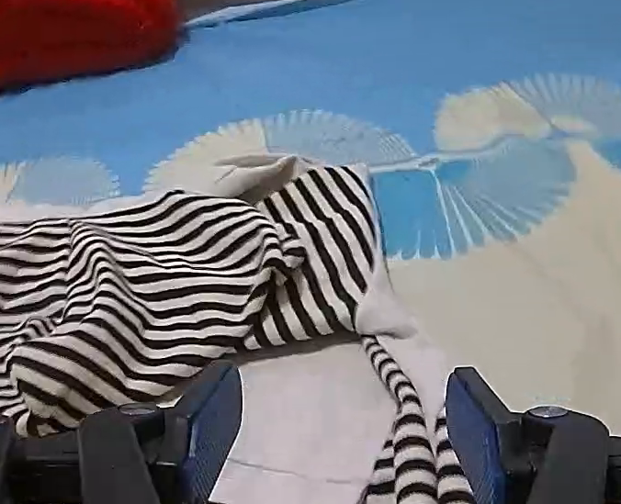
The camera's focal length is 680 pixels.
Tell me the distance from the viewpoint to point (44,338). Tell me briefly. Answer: The camera is 15.9 inches from point (44,338).
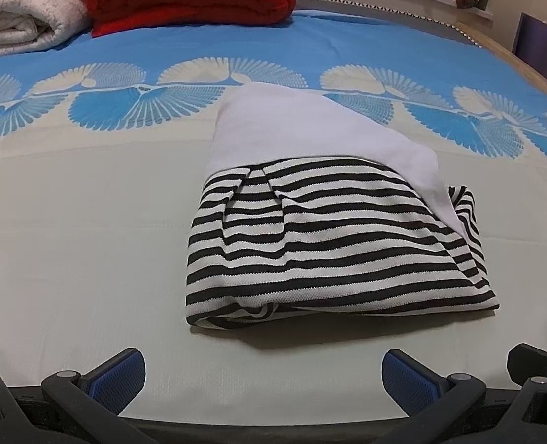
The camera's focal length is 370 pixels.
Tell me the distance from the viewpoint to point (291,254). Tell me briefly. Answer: The camera is 10.2 inches from point (291,254).
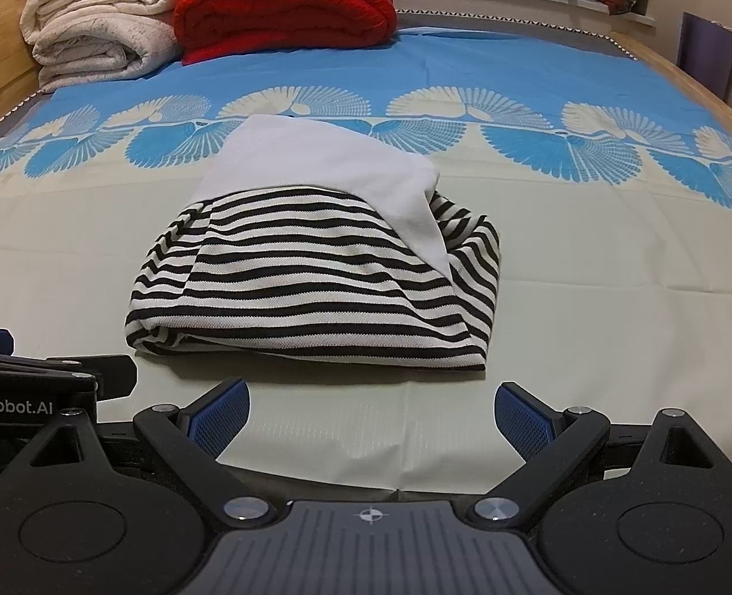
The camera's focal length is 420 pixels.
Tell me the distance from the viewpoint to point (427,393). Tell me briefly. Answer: The camera is 11.7 inches from point (427,393).
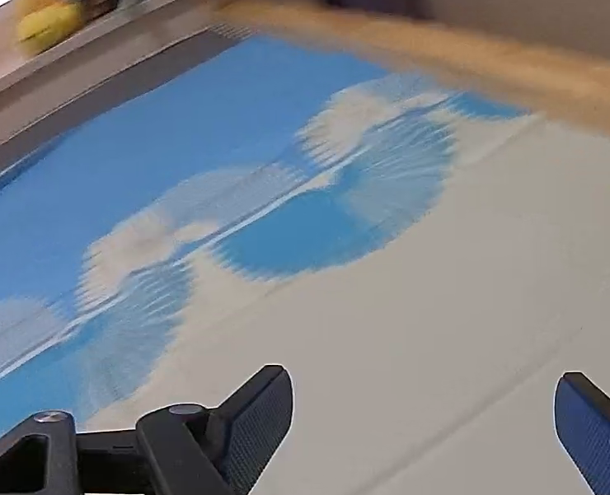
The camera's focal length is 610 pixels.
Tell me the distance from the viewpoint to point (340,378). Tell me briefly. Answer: The camera is 15.4 inches from point (340,378).
